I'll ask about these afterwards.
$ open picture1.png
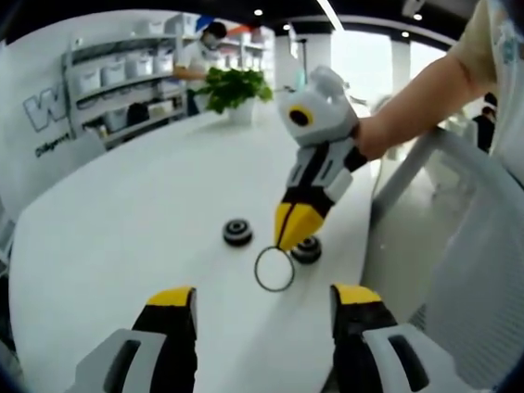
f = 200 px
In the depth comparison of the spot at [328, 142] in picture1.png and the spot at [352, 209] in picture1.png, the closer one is the spot at [328, 142] in picture1.png.
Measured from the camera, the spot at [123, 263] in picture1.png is 9.4 inches away.
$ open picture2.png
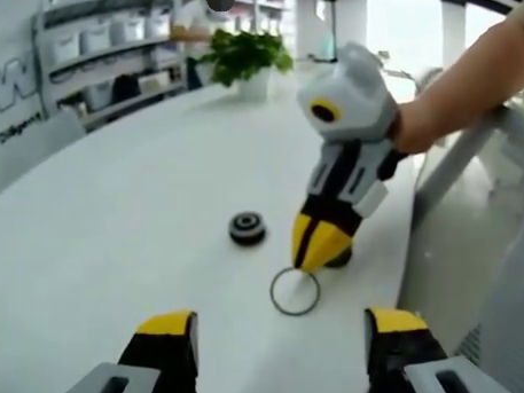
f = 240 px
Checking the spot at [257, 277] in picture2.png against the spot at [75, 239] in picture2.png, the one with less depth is the spot at [257, 277] in picture2.png.
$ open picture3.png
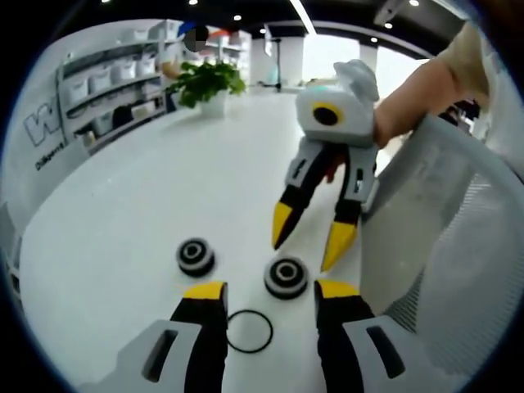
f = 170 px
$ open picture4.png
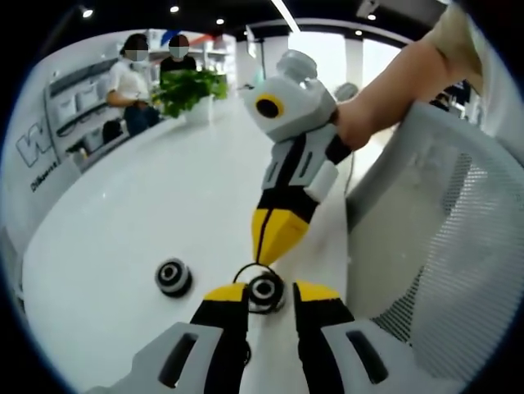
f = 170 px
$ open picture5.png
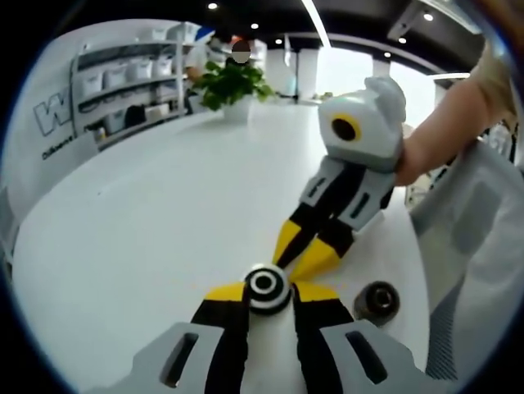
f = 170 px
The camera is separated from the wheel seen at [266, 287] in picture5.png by 4.8 inches.
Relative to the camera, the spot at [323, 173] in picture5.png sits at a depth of 6.7 inches.
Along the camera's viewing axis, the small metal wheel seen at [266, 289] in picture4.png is 5.5 inches out.
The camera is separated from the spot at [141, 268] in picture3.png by 6.4 inches.
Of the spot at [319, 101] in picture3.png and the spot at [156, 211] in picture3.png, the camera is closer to the spot at [319, 101] in picture3.png.
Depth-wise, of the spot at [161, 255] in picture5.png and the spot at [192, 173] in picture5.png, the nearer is the spot at [161, 255] in picture5.png.
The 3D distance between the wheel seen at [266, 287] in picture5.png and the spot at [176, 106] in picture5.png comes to 114.0 inches.
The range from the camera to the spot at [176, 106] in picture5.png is 83.7 inches.
